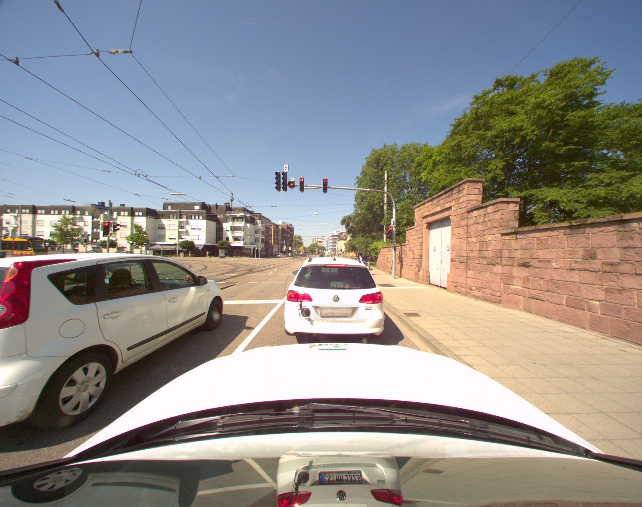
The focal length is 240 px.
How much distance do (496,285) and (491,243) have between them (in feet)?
3.74

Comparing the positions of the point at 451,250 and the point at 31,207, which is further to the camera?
the point at 31,207

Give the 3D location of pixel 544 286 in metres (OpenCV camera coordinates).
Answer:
(4.68, 0.73, 5.13)

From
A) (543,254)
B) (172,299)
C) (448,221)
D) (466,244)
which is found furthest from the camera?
(448,221)

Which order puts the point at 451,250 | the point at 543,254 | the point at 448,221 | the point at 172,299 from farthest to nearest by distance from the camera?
the point at 448,221
the point at 451,250
the point at 543,254
the point at 172,299

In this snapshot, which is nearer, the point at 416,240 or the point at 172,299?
the point at 172,299

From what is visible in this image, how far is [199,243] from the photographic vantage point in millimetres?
63277

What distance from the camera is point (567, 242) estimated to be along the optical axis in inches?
183

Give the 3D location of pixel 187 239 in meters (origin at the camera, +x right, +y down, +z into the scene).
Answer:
(-37.38, -3.52, 65.15)

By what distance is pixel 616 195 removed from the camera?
9800mm

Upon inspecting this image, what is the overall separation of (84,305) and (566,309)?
24.2 ft

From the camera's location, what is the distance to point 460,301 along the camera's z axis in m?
6.95

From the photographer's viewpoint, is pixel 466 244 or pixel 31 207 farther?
pixel 31 207

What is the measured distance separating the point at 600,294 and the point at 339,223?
26.3m

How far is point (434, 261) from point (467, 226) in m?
3.22

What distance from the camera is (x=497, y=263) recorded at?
6.46 metres

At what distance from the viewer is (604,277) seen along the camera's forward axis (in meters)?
4.04

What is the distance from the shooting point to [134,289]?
3.22 m

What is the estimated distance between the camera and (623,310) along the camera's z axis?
3.75m

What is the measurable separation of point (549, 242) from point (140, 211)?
3061 inches

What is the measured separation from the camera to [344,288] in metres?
3.74

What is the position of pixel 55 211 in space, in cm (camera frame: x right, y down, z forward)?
(-6964, -1039, 6200)

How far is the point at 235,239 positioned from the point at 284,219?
52.2m
